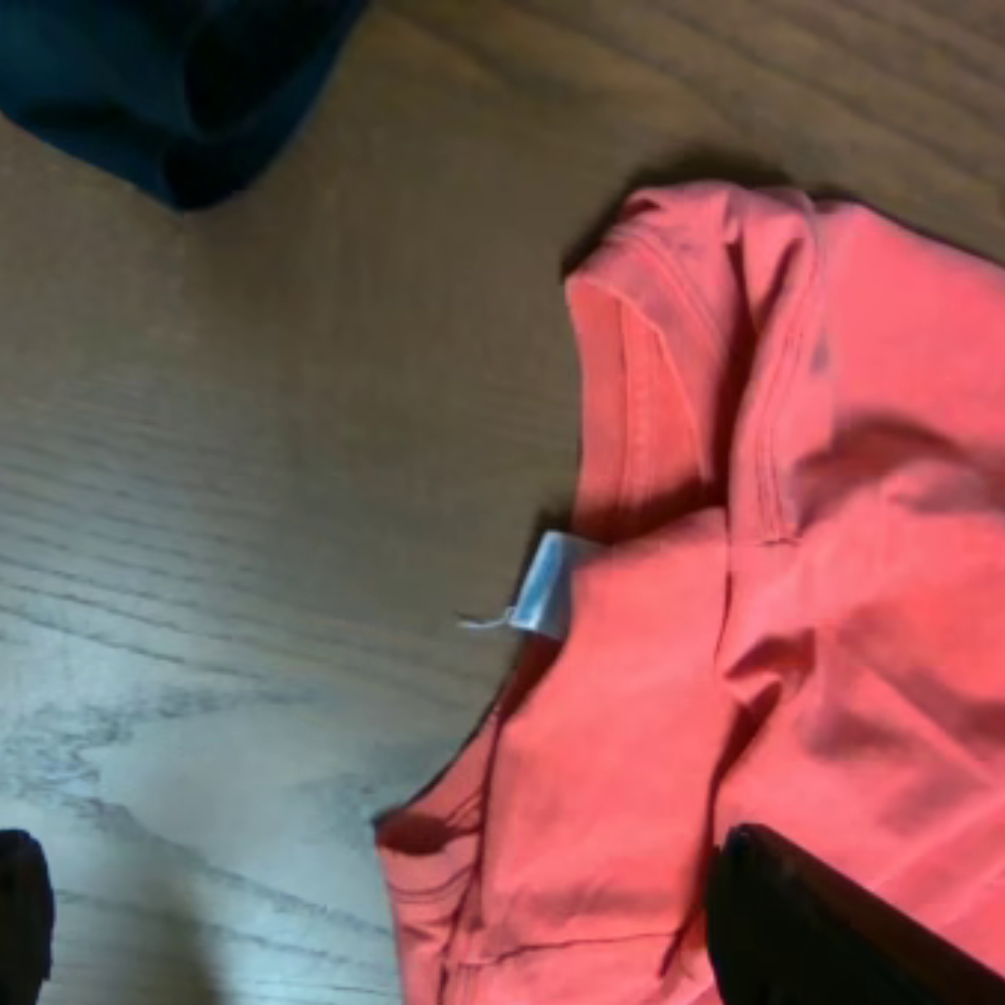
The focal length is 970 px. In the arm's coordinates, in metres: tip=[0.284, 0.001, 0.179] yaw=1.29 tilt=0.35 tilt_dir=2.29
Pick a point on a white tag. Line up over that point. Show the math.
White tag: pixel (542, 605)
Spot straight below the gripper: (252, 545)
Gap right in the picture ≈ 0.087 m
Gap up in the picture ≈ -0.021 m
Picture right, in the arm's axes = (cos(yaw), sin(yaw)) = (cos(1.29), sin(1.29)) = (0.277, 0.961)
Picture up, in the arm's axes = (-sin(yaw), cos(yaw)) = (-0.961, 0.277)
Move = gap right × picture right + gap up × picture up = 0.087 × (0.277, 0.961) + (-0.021) × (-0.961, 0.277) = (0.044, 0.078) m
New position = tip + move = (0.284, 0.001) + (0.044, 0.078) = (0.328, 0.079) m
Distance to move = √(0.044² + 0.078²) = 0.090 m
Lined up to begin with (within 0.02 m)? 0.090 ≥ 0.02, so no
